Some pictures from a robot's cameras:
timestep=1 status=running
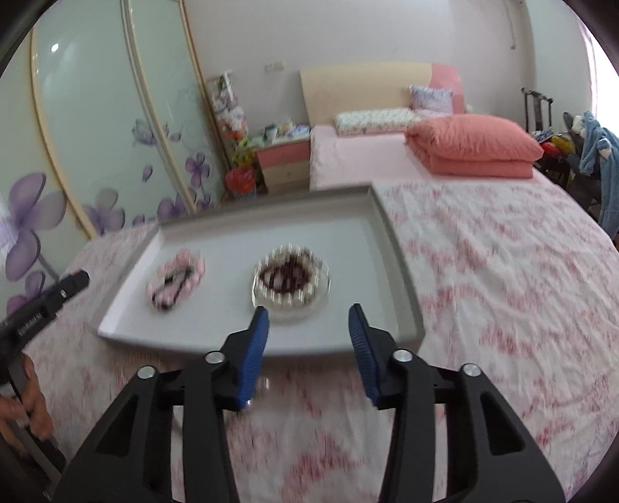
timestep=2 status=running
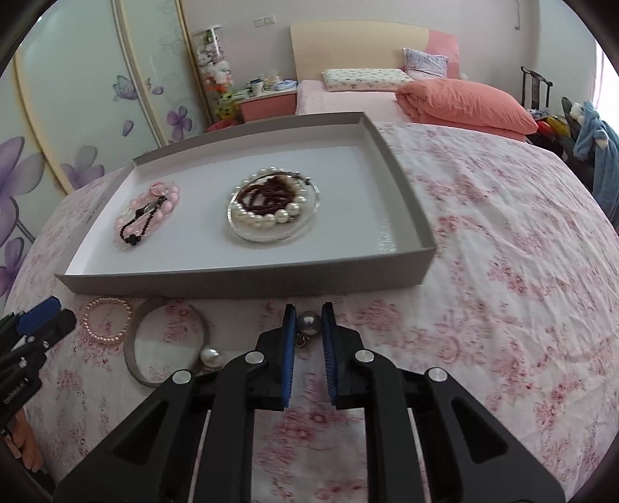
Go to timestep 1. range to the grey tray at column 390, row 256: 208 millimeters
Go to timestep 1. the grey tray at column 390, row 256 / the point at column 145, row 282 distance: 303 millimeters
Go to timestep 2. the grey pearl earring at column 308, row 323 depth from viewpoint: 119 millimeters
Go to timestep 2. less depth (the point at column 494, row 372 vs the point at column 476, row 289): the point at column 494, row 372
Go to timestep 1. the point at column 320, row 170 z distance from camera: 1196 millimeters
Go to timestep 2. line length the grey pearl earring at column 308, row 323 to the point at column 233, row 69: 2289 millimeters
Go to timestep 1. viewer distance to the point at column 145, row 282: 266 millimeters
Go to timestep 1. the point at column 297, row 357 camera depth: 136 millimeters
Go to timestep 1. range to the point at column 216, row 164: 1992 millimeters
